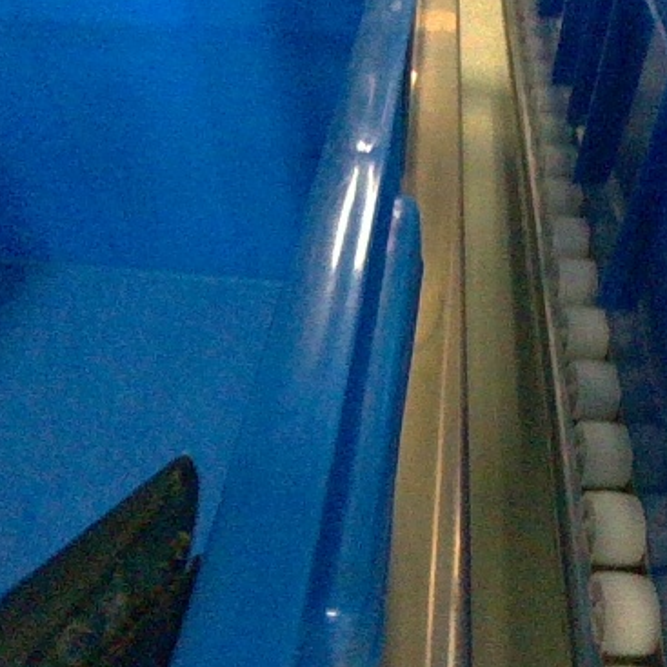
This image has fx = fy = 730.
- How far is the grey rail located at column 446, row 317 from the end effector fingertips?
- 233 millimeters
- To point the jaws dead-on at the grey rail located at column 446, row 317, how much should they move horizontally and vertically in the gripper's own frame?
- right 2 millimeters; down 98 millimeters
